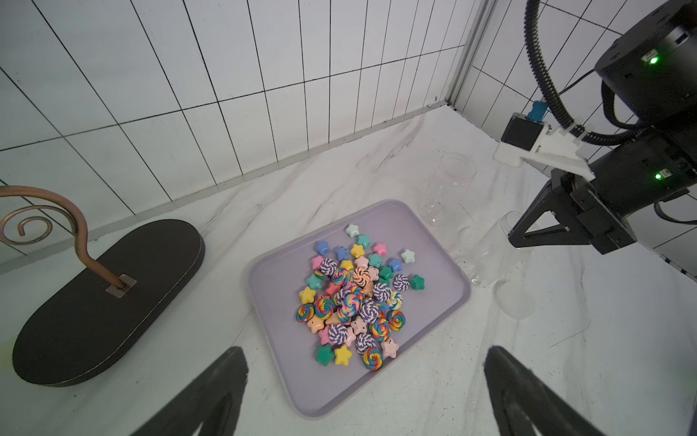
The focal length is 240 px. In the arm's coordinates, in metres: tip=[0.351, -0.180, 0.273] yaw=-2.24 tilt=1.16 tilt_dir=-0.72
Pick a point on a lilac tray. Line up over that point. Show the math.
Lilac tray: at (287, 373)
Spot straight below the gripper: (334, 407)
Gap right in the picture ≈ -0.058 m
Gap up in the picture ≈ 0.032 m
Picture right, in the arm's axes = (cos(yaw), sin(yaw)) = (cos(-2.24), sin(-2.24)) = (-0.620, -0.784)
Picture up, in the arm's axes = (-sin(yaw), cos(yaw)) = (0.784, -0.620)
Move = gap right × picture right + gap up × picture up = -0.058 × (-0.620, -0.784) + 0.032 × (0.784, -0.620) = (0.061, 0.026) m
Goal = tip + move = (0.351, -0.180) + (0.061, 0.026) = (0.412, -0.154) m
Distance to move = √(0.061² + 0.026²) = 0.066 m
Lined up before the move (within 0.02 m)? 0.066 ≥ 0.02, so no
